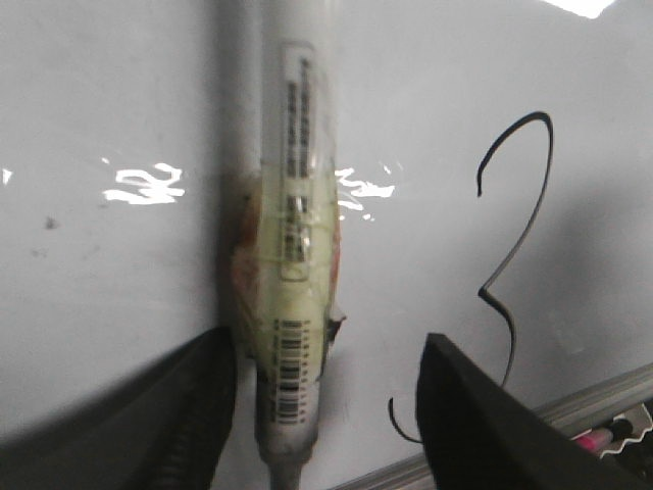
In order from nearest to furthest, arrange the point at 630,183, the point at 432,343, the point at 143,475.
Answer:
the point at 143,475 → the point at 432,343 → the point at 630,183

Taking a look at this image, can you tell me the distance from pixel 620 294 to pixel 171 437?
19.2 cm

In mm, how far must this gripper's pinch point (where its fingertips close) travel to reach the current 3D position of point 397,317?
28

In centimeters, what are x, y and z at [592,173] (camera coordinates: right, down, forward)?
(8.7, -1.7, 16.6)

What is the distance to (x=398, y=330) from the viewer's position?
5.35 inches

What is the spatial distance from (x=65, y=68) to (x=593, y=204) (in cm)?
16.0

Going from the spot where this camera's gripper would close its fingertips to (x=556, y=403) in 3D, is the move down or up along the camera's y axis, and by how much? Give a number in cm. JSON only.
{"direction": "down", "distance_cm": 3.8}

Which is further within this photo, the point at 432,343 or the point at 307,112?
the point at 432,343

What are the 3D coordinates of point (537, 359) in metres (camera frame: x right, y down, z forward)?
(0.075, 0.048, 0.182)

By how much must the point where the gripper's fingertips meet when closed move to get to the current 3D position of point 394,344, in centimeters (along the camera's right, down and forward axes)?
(1.9, -0.1, 2.0)

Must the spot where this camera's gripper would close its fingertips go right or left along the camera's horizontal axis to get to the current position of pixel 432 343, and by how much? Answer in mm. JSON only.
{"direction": "right", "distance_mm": 23}

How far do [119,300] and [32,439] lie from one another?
1.19 inches

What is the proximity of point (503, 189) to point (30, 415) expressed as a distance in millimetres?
126

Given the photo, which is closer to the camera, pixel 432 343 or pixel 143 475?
pixel 143 475

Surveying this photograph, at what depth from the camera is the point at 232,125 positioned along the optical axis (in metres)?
0.098

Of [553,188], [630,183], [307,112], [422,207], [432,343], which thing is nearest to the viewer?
[307,112]

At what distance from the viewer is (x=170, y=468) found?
71 millimetres

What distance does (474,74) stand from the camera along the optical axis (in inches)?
5.12

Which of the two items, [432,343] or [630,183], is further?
[630,183]

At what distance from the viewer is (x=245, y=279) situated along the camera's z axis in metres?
0.097

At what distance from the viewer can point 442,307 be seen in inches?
5.65

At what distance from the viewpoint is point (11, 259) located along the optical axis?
3.38 inches

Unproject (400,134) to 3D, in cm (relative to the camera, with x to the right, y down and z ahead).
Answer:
(1.8, -2.2, 12.2)

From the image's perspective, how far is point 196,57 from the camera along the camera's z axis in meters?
0.093

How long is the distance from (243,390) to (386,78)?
0.079 meters

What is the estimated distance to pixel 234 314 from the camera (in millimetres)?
109

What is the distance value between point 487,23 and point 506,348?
101 millimetres
